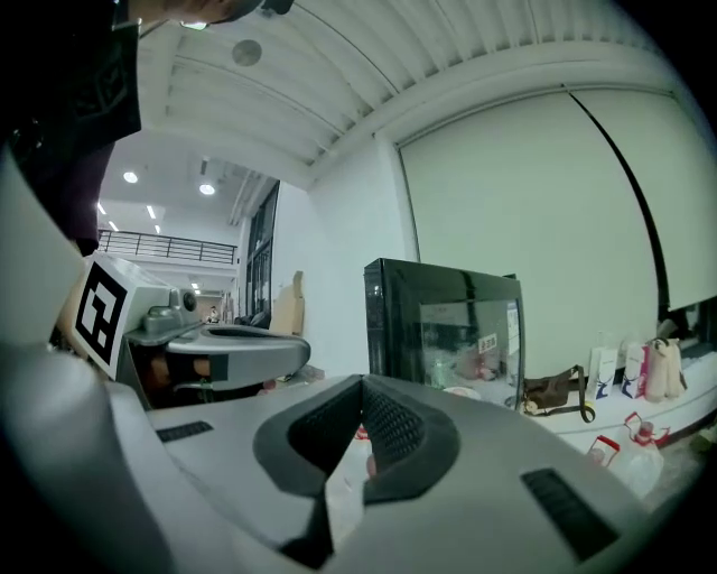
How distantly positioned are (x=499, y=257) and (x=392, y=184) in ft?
3.062

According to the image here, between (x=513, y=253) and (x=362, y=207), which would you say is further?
(x=362, y=207)

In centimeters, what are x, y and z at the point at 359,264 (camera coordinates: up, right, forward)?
(18.9, -2.6, 138.6)

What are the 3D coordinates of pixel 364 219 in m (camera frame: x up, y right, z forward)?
(0.580, 0.021, 1.388)

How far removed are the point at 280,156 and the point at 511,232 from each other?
2422mm

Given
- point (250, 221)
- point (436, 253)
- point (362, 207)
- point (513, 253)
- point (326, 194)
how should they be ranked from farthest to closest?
point (250, 221)
point (326, 194)
point (362, 207)
point (436, 253)
point (513, 253)

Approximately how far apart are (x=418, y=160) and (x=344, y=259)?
1.128 metres

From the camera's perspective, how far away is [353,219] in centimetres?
147.4

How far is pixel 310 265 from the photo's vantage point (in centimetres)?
184.8

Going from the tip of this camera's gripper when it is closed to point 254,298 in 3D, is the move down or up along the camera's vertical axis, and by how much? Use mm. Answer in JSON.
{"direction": "down", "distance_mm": 271}

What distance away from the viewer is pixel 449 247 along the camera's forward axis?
1.100m

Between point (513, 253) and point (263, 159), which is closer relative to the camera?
point (513, 253)

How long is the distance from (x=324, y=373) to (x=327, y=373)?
0.124 ft

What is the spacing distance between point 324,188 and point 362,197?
72.7 cm

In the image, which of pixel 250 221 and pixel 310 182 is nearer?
pixel 310 182

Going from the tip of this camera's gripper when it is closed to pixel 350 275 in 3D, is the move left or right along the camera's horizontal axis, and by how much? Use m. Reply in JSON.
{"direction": "left", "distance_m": 0.096}

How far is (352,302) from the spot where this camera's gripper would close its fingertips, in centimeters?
129.3

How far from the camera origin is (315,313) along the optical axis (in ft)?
5.610

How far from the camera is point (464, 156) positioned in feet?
3.323

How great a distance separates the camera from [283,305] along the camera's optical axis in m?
2.027

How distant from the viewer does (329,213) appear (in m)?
1.715

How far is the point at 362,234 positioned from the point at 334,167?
1.115 metres

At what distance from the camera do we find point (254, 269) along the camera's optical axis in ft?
14.076

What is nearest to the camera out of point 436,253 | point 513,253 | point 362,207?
point 513,253

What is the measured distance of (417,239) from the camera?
1261mm

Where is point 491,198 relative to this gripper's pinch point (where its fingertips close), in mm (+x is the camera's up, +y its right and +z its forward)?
(655, 889, 806)

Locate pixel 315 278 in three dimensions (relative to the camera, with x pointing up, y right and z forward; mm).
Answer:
(88, -500, 1765)
